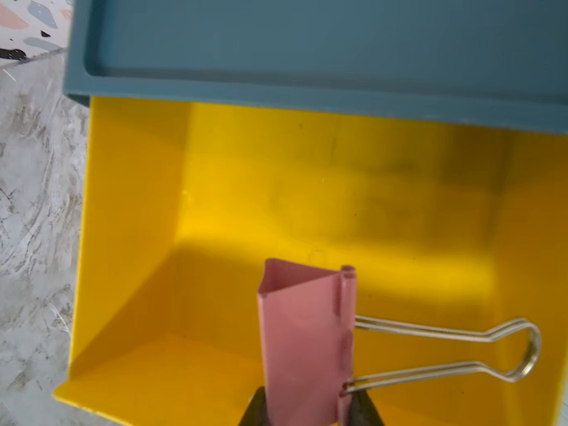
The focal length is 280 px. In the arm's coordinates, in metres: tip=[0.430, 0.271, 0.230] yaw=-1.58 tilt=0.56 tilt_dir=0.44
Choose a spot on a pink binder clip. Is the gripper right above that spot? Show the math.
Pink binder clip: pixel (304, 341)
Going straight down, the gripper lands at: (314, 401)
Gap right in the picture ~ 0.002 m
Gap up in the picture ~ 0.023 m
Picture right, in the arm's axes = (cos(yaw), sin(yaw)) = (cos(-1.58), sin(-1.58)) = (-0.009, -1.000)
Picture up, in the arm's axes = (-sin(yaw), cos(yaw)) = (1.000, -0.009)
Move = gap right * picture right + gap up * picture up = 0.002 * (-0.009, -1.000) + 0.023 * (1.000, -0.009) = (0.023, -0.002) m
New position = tip + move = (0.430, 0.271) + (0.023, -0.002) = (0.453, 0.269) m
Distance to move = sqrt(0.023**2 + (-0.002)**2) = 0.023 m
Lined up (within 0.02 m)? 0.023 >= 0.02, so no
